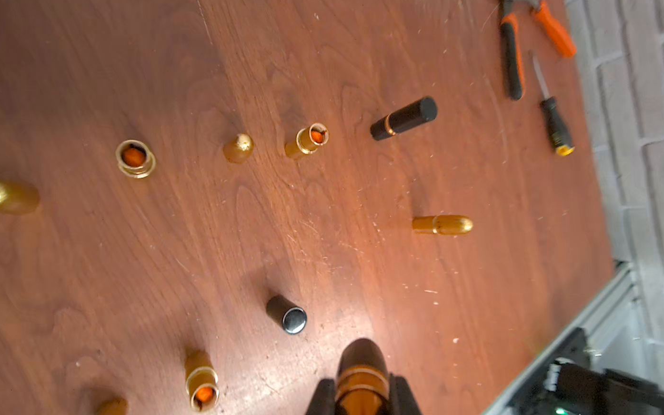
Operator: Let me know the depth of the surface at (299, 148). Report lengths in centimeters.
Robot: 27.3 centimeters.
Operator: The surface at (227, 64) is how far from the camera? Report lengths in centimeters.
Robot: 28.4 centimeters.
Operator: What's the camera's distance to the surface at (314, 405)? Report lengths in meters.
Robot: 0.081 meters.
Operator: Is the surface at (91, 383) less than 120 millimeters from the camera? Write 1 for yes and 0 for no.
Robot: 0
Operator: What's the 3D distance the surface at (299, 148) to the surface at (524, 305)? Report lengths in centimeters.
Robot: 40.5 centimeters.
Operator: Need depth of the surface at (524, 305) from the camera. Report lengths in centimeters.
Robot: 45.2 centimeters.
